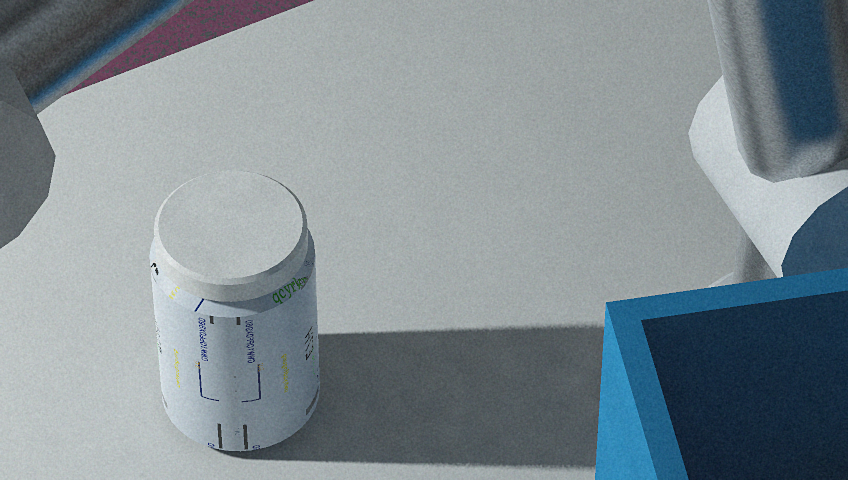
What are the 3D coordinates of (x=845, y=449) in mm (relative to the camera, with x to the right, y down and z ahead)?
(172, 85, 1400)

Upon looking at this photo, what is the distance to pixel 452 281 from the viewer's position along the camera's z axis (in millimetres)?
1619

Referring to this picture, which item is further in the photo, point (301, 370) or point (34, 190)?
point (301, 370)

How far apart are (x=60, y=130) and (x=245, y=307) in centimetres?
24.7

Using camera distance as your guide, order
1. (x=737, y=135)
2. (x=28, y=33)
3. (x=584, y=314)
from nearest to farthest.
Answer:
1. (x=28, y=33)
2. (x=737, y=135)
3. (x=584, y=314)

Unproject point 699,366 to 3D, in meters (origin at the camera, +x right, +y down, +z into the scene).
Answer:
(0.108, 0.049, 1.341)

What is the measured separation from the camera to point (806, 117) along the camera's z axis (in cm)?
139.0

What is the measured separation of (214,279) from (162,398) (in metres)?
0.116

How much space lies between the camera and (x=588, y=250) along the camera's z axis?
163.2 cm

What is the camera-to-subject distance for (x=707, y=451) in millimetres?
1384

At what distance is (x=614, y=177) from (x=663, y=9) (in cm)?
11.9

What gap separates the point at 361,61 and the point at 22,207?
26.12 inches

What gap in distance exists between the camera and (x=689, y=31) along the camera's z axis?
68.11 inches

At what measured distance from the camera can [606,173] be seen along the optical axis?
1.665 m

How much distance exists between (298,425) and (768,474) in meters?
0.246

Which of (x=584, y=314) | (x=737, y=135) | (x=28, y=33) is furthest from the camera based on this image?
(x=584, y=314)

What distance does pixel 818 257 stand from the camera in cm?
143.7

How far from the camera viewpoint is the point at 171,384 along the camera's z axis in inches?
60.33

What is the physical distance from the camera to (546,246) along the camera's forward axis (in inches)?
64.33

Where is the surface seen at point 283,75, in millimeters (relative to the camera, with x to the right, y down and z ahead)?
(-70, -82, 1709)

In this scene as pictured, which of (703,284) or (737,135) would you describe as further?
(703,284)

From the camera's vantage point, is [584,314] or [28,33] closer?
[28,33]

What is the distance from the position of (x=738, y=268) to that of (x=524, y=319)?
0.447 feet
